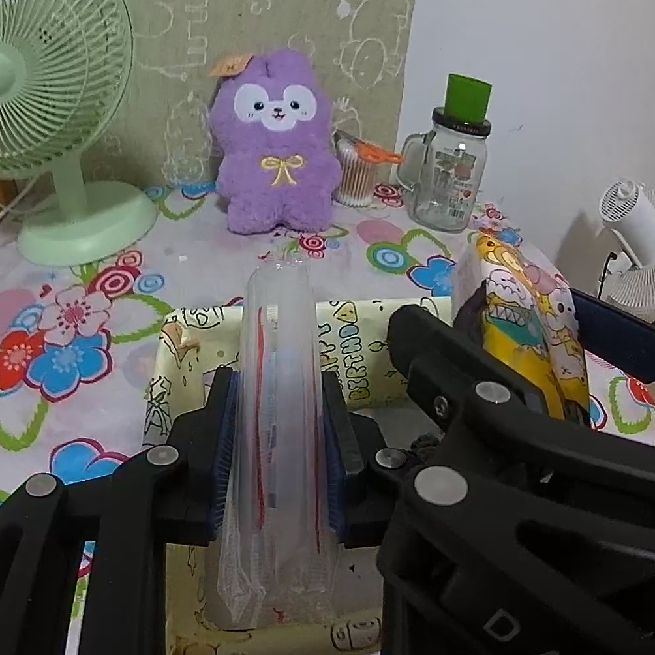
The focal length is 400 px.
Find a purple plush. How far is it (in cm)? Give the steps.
Location: (269, 116)
Endpoints: (222, 148), (330, 137)
Size in pixels = sqrt((330 - 222)^2 + (148 - 137)^2) = 109 px
Actual size ≈ 12.1 cm
Distance from the camera = focal length * actual size / size in pixels = 400 * 12.1 / 109 = 44.4 cm
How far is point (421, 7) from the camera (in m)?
0.42
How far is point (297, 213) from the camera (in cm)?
42.6
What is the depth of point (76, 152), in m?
0.32
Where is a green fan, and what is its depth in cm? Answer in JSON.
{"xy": [19, 45], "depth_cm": 21.6}
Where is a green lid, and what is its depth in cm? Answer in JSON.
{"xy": [464, 96], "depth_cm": 37.0}
